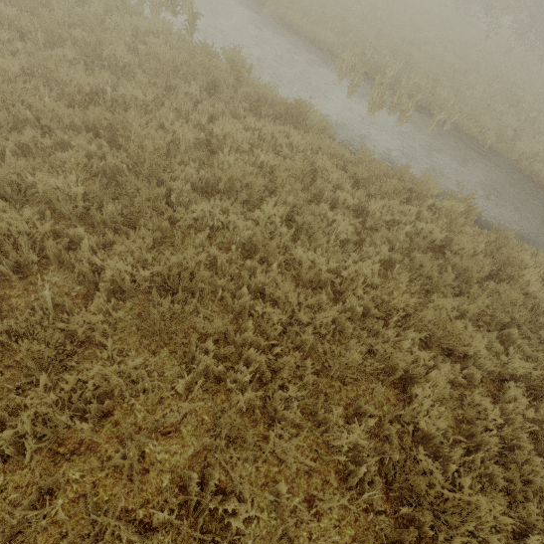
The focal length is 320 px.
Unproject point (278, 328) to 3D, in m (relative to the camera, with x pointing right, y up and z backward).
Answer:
(0.09, -0.68, -3.81)

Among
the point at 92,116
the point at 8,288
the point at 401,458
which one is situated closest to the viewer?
the point at 401,458

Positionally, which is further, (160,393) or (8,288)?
(8,288)

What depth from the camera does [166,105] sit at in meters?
5.63

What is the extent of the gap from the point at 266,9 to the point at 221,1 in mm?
1928

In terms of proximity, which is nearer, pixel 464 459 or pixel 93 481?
pixel 93 481

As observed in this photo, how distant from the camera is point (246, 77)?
7.01 metres

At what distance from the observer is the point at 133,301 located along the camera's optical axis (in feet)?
12.6

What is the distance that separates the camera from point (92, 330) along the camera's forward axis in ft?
10.6

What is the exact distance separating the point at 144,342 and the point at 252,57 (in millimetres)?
9600

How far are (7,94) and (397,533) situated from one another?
7.53 meters

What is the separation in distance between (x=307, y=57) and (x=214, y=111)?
6798 mm

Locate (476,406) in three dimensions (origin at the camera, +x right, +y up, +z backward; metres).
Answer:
(2.80, -1.83, -4.24)

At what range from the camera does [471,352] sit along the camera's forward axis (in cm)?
430

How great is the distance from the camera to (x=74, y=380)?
2772 millimetres

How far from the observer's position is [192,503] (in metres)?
2.70

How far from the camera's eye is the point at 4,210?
3848 millimetres

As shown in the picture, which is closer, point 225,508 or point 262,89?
point 225,508

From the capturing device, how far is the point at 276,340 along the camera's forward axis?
13.3 ft

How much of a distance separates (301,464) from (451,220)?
532 cm

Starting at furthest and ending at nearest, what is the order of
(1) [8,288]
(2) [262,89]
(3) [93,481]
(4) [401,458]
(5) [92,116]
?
(2) [262,89]
(5) [92,116]
(1) [8,288]
(4) [401,458]
(3) [93,481]

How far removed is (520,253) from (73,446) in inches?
296

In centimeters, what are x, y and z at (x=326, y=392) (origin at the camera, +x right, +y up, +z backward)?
(66, -144, -380)
